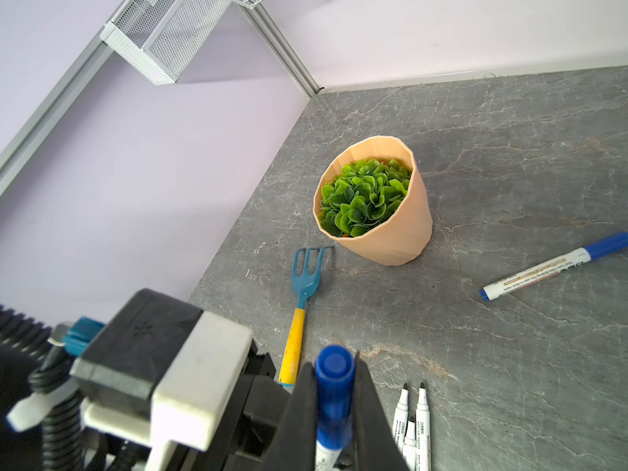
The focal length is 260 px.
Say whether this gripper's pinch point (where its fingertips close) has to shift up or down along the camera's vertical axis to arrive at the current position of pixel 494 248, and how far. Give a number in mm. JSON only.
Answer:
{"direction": "up", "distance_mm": 33}

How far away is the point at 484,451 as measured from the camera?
241 millimetres

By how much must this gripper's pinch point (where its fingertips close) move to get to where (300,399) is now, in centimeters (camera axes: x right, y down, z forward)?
(-0.9, -0.6, -2.3)

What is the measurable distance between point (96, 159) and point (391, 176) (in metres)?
0.582

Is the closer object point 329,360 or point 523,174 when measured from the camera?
point 329,360

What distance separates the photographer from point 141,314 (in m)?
0.096

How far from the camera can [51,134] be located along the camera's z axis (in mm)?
504

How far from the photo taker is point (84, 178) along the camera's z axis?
21.62 inches

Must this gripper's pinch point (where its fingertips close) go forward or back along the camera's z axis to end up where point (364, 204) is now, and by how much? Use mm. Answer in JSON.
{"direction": "forward", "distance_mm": 197}

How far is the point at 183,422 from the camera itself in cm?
8.6

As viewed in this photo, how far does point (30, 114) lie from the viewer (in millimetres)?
480

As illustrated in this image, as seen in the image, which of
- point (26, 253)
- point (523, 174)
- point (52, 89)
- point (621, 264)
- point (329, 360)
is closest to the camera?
point (329, 360)

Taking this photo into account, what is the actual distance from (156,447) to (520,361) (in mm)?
302

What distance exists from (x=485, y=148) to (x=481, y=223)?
113mm

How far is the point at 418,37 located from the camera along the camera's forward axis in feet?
1.502

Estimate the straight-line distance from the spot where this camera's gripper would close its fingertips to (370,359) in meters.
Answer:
0.277

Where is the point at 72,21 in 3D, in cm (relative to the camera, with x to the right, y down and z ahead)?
(-41.6, -34.6, 47.6)

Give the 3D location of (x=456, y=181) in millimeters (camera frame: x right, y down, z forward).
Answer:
(206, -74, 365)

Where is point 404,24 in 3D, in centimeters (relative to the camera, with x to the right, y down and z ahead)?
(16.5, -35.7, 45.4)

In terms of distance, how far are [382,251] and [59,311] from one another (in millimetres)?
682

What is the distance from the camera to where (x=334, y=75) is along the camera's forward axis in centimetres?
68.7

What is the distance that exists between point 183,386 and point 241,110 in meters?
0.704

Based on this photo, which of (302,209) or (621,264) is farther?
(302,209)

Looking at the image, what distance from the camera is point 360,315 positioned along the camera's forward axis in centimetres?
37.6

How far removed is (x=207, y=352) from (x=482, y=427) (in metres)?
0.285

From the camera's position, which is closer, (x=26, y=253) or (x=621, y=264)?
(x=621, y=264)

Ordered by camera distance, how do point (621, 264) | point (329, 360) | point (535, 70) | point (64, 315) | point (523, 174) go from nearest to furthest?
point (329, 360) → point (621, 264) → point (523, 174) → point (535, 70) → point (64, 315)
